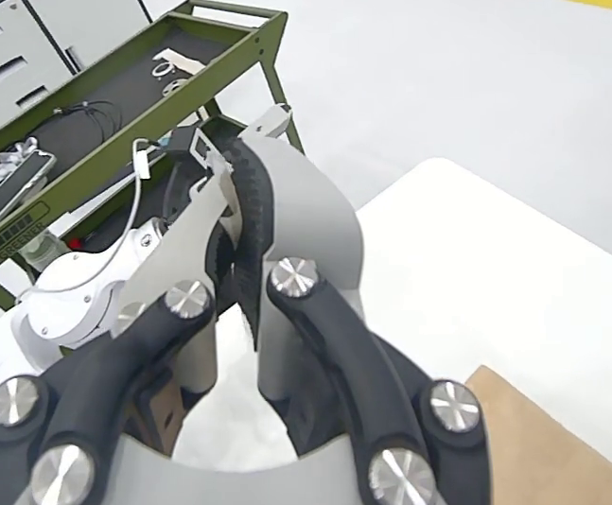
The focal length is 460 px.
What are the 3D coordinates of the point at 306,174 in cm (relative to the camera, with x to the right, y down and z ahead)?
(-0.1, -1.9, 10.8)

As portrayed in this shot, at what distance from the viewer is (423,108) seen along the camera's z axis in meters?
1.68

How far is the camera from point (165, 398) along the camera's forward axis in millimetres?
83

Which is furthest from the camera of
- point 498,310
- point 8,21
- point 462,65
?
point 462,65

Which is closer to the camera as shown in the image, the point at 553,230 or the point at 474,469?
the point at 474,469

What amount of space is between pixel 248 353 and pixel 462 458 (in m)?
0.56

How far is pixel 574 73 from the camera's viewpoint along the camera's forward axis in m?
1.56

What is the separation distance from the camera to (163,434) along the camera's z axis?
0.09m

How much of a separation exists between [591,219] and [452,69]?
2.698 feet

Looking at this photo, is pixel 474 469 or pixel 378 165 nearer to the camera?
pixel 474 469

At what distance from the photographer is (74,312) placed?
35.0 cm

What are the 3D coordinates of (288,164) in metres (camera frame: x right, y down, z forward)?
(-0.005, -0.021, 0.109)

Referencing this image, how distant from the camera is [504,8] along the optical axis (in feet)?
6.18

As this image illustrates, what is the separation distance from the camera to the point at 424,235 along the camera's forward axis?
64.6 centimetres

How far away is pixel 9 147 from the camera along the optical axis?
2.777 feet

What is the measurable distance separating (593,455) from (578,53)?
1733mm

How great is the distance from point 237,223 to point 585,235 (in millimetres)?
1346
